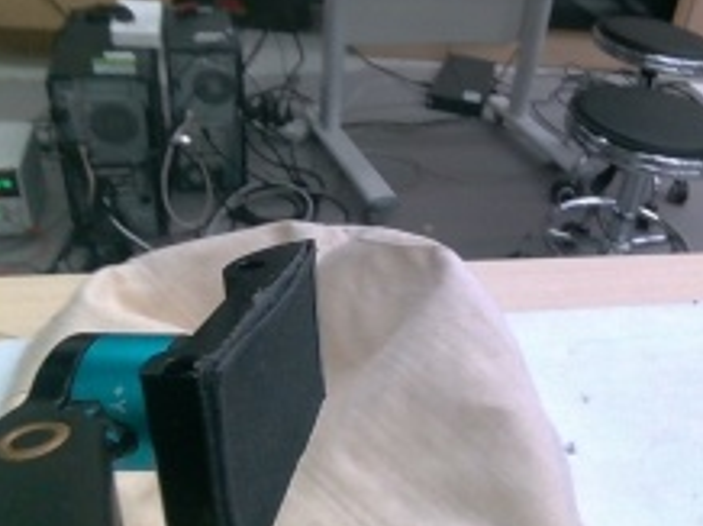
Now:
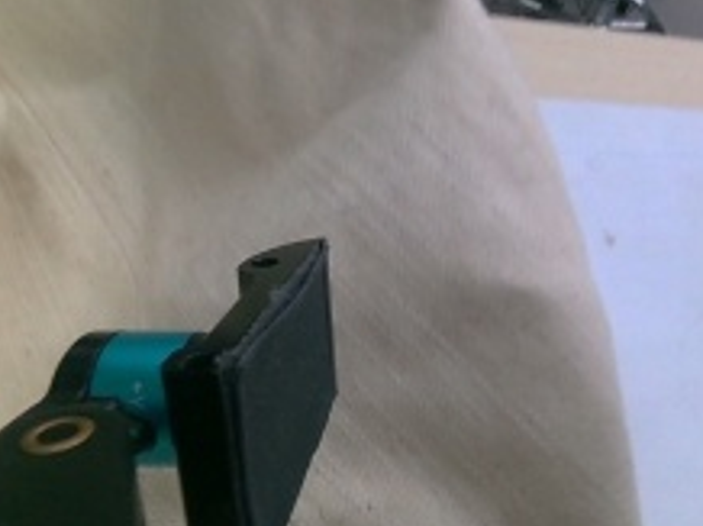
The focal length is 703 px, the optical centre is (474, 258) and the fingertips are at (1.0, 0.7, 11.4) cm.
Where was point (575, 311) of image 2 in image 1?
[525, 416]
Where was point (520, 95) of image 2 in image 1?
[490, 310]
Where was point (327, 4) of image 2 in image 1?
[385, 276]
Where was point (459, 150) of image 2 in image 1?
[458, 341]
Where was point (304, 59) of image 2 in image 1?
[375, 305]
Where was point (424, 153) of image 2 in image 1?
[440, 345]
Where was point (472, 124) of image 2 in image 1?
[463, 328]
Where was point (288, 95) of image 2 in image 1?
[367, 326]
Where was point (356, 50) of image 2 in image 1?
[402, 297]
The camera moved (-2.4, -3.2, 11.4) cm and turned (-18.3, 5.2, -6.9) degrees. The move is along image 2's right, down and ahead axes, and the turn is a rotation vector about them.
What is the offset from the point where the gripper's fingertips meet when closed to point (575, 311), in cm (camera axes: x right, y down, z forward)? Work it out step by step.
Same point in image 1: (525, 416)
Lens distortion: small
With the camera's turn undone = (525, 416) rotated by (18.3, -5.2, 6.9) degrees = (455, 190)
Shift in y = 190 - 311 = -121 px
Pixels from centre = 190 - 258 = -68 px
Depth = (focal length * move down - pixels from centre * move ahead) / shift = (703 * (-3.2) - (-68) * 11.4) / (-121) = (-2249.6 - (-775.2)) / (-121) = -1474.4 / (-121) = 12.2 cm
Right of the camera = (x - centre x) * depth / focal length = (575 - 474) * 12.2 / 703 = 1.8 cm
Down from the camera = (y - centre y) * depth / focal length = (311 - 258) * 12.2 / 703 = 0.9 cm
Offset = (right, down, depth) - fingertips = (1.8, 0.9, 12.2) - (1.0, 0.7, 11.4) = (0.8, 0.2, 0.8) cm
Between the fingers? maybe
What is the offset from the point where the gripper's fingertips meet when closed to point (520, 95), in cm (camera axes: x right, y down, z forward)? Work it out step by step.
Same point in image 1: (490, 310)
Lens distortion: small
With the camera's turn undone = (490, 310) rotated by (18.3, -5.2, 6.9) degrees = (433, 80)
Shift in x = 433 - 520 = -87 px
Pixels from centre = 433 - 474 = -41 px
Depth = (focal length * move right - pixels from centre * move ahead) / shift = (703 * (-2.4) - (-41) * 11.4) / (-87) = (-1687.2 - (-467.4)) / (-87) = -1219.8 / (-87) = 14.0 cm
Right of the camera = (x - centre x) * depth / focal length = (520 - 474) * 14.0 / 703 = 0.9 cm
Down from the camera = (y - centre y) * depth / focal length = (95 - 258) * 14.0 / 703 = -3.2 cm
Offset = (right, down, depth) - fingertips = (0.9, -3.2, 14.0) - (1.0, 0.7, 11.4) = (-0.1, -3.9, 2.6) cm
Between the fingers? no
